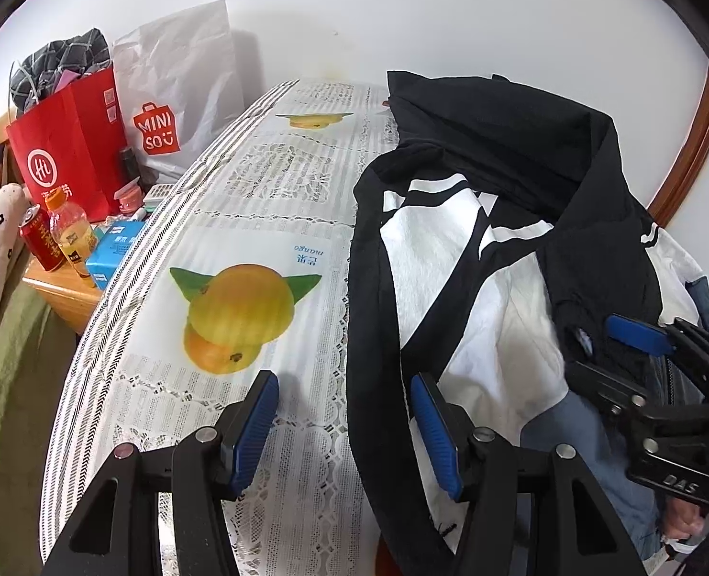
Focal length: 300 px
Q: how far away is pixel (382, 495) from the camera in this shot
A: 0.084 metres.
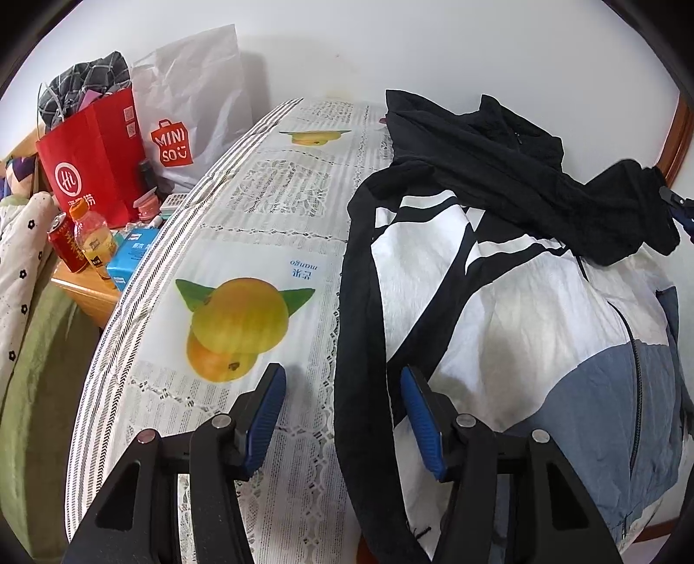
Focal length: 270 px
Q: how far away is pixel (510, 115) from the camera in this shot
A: 0.343 metres.
